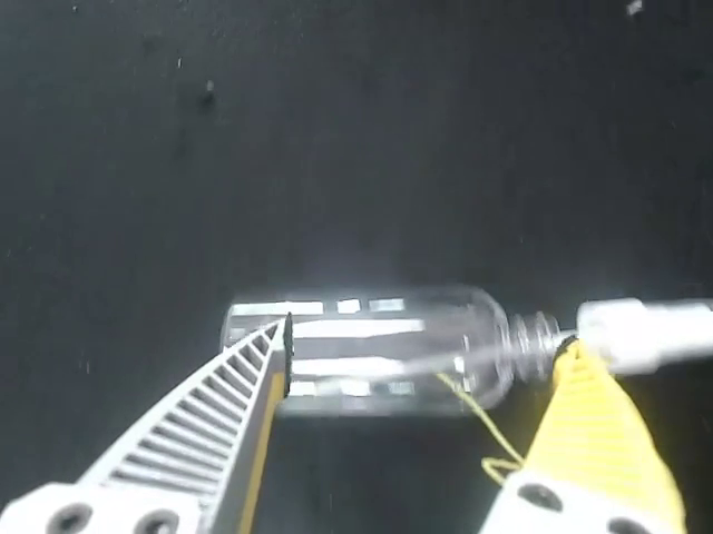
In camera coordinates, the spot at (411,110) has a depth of 219 mm.
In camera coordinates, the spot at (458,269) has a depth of 193 mm.
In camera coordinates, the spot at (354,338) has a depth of 193 mm.
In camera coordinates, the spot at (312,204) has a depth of 216 mm.
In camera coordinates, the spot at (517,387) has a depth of 175 mm.
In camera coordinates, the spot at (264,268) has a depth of 212 mm.
